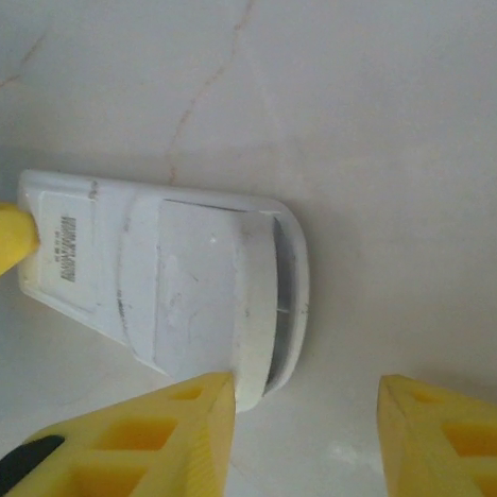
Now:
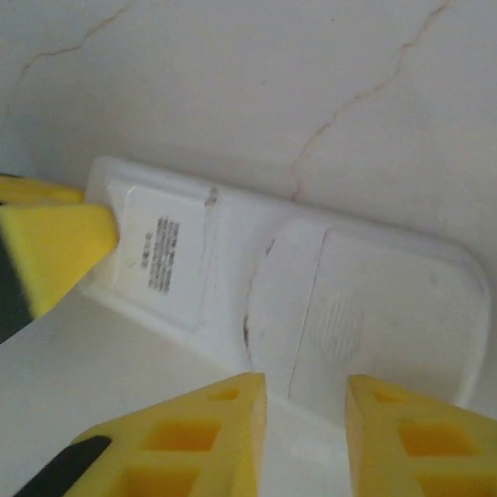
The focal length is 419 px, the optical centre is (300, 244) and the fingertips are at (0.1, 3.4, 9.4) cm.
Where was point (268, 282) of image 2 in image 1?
[129, 258]
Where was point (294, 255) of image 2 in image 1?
[143, 230]
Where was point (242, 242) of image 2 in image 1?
[113, 226]
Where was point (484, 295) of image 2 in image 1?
[295, 245]
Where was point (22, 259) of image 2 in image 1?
out of view
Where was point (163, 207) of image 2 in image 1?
[63, 206]
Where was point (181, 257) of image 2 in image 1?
[79, 248]
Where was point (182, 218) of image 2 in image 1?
[76, 213]
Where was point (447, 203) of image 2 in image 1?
[279, 164]
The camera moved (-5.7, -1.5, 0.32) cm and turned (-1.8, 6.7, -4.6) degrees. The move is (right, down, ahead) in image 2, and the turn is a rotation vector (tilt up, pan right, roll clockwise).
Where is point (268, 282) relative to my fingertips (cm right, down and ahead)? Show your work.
Same point in image 1: (129, 258)
Lens distortion: small
With the camera's turn undone = (129, 258) rotated by (1.8, -6.7, 4.6) degrees = (69, 229)
Shift in x = 69 - 268 = -199 px
Pixels from centre = 69 - 300 = -231 px
Depth = (focal length * move right - pixels from centre * move ahead) / shift = (419 * (-5.7) - (-231) * 0.32) / (-199) = (-2388.3 - (-73.92)) / (-199) = -2314.38 / (-199) = 11.6 cm
Right of the camera = (x - centre x) * depth / focal length = (268 - 300) * 11.6 / 419 = -0.9 cm
Down from the camera = (y - centre y) * depth / focal length = (282 - 244) * 11.6 / 419 = 1.1 cm
Offset = (right, down, depth) - fingertips = (-0.9, 1.1, 11.6) - (0.1, 3.4, 9.4) = (-1.0, -2.3, 2.2) cm
Between the fingers? no
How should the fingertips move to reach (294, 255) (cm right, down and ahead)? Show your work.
Same point in image 1: (143, 230)
Lens distortion: small
With the camera's turn undone = (143, 230) rotated by (1.8, -6.7, 4.6) degrees = (86, 200)
Shift in x = 86 - 294 = -208 px
Pixels from centre = 86 - 300 = -214 px
Depth = (focal length * move right - pixels from centre * move ahead) / shift = (419 * (-5.7) - (-214) * 0.32) / (-208) = (-2388.3 - (-68.48)) / (-208) = -2319.82 / (-208) = 11.2 cm
Right of the camera = (x - centre x) * depth / focal length = (294 - 300) * 11.2 / 419 = -0.2 cm
Down from the camera = (y - centre y) * depth / focal length = (255 - 244) * 11.2 / 419 = 0.3 cm
Offset = (right, down, depth) - fingertips = (-0.2, 0.3, 11.2) - (0.1, 3.4, 9.4) = (-0.3, -3.1, 1.8) cm
Between the fingers? no
